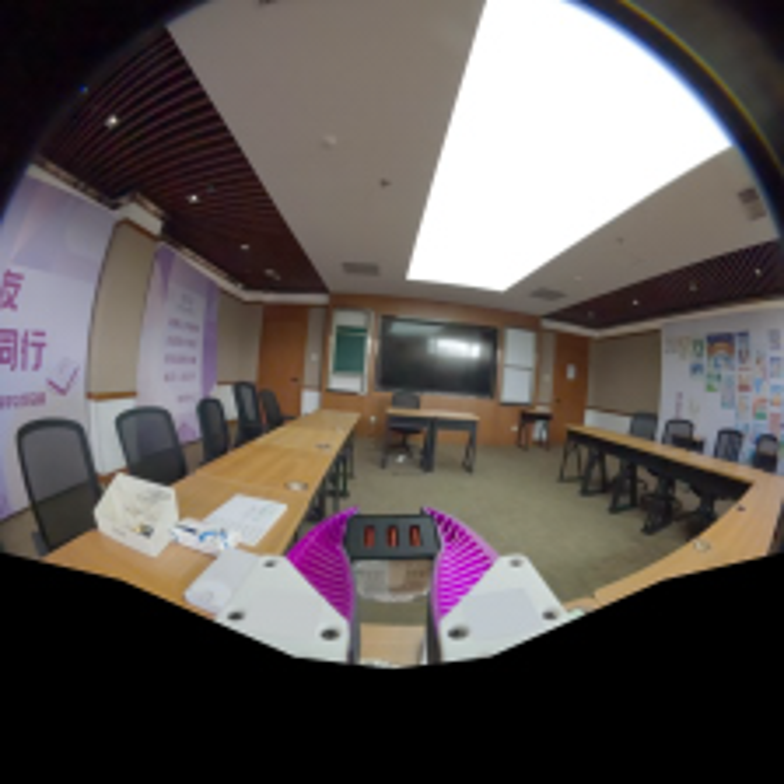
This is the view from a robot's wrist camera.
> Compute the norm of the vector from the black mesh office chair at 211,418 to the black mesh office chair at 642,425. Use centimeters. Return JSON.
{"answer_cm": 496.3}
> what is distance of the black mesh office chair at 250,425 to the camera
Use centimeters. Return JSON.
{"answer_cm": 238.8}
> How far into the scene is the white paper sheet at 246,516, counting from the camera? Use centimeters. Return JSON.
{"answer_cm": 73.3}
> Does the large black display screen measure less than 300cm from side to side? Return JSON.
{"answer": true}
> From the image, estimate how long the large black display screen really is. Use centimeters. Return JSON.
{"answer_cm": 223.3}
